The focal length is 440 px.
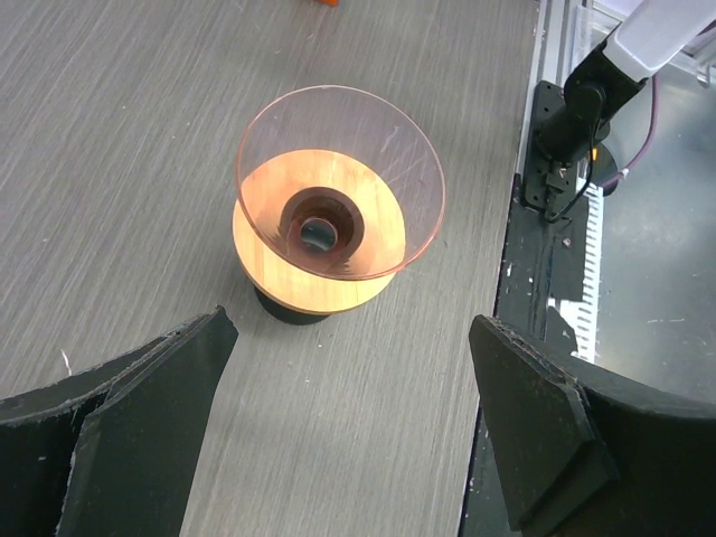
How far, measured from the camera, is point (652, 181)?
0.602 m

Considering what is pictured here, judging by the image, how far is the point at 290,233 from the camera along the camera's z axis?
30.1cm

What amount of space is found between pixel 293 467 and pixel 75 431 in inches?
13.64

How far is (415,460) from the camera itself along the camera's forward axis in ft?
1.349

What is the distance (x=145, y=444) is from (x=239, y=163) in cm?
16.2

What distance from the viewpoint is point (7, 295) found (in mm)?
367

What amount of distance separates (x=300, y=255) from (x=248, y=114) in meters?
0.252

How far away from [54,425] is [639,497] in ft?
0.292

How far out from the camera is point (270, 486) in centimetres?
37.4

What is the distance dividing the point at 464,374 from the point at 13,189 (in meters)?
0.461

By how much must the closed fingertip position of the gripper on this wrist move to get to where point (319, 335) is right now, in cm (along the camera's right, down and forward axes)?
(-3.5, 4.4, 27.4)

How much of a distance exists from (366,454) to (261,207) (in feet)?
0.812

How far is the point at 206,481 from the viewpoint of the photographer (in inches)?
14.28

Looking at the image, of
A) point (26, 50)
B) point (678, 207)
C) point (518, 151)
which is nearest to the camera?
point (26, 50)

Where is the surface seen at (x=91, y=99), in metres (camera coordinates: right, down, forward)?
(-0.269, -0.173, 0.437)

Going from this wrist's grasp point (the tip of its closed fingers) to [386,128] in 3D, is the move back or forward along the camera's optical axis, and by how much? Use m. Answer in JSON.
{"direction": "forward", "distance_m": 0.120}

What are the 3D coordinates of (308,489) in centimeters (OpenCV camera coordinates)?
(-4.4, 19.0, 38.1)

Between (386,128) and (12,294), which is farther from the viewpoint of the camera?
(12,294)

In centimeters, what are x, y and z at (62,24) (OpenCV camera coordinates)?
(-31.0, -25.8, 45.3)

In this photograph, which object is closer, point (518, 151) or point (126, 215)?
point (126, 215)

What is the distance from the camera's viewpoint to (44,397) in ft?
0.254

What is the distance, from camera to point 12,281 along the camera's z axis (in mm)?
371

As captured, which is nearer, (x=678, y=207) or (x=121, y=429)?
(x=121, y=429)

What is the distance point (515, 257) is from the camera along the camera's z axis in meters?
0.508

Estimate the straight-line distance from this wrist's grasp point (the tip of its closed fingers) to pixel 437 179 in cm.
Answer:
13.4

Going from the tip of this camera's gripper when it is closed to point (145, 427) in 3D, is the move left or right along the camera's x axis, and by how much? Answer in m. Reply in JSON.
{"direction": "left", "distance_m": 0.042}

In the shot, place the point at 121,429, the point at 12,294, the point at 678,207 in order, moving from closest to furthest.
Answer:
the point at 121,429 < the point at 12,294 < the point at 678,207
